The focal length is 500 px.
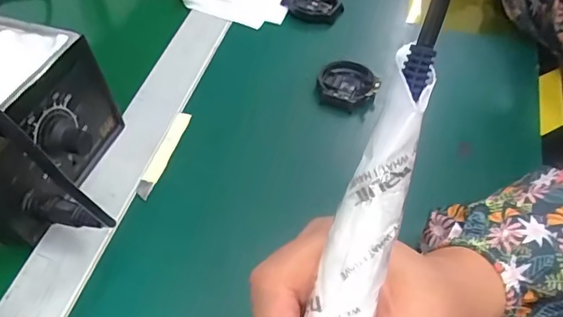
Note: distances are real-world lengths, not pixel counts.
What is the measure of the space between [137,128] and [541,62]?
37.4 centimetres

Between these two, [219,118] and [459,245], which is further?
[219,118]

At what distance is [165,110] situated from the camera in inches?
16.13

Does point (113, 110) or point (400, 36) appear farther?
point (400, 36)

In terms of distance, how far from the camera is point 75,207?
12.06 inches

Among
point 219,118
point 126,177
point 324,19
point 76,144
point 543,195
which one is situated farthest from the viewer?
point 324,19

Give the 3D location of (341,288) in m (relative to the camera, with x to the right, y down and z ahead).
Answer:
(0.020, 0.045, 0.165)

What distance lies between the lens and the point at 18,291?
0.298 meters

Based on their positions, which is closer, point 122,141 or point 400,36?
point 122,141

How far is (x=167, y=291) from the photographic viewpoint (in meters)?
0.313

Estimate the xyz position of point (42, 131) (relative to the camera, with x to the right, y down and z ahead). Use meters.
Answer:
(-0.145, -0.015, 0.314)

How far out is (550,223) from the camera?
257 mm

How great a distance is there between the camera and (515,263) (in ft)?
0.772

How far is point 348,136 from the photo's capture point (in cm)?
45.2

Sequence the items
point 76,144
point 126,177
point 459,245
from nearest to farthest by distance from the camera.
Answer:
1. point 459,245
2. point 76,144
3. point 126,177

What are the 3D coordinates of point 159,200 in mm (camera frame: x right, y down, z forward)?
(-86, 31, 354)

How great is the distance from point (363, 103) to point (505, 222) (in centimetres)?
18.4

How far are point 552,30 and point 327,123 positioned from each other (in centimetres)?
22.5

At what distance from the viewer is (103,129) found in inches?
14.65

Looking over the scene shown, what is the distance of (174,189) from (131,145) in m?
0.048

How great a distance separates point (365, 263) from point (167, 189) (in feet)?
0.751

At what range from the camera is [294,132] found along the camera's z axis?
17.83 inches

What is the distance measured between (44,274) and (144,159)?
0.349ft
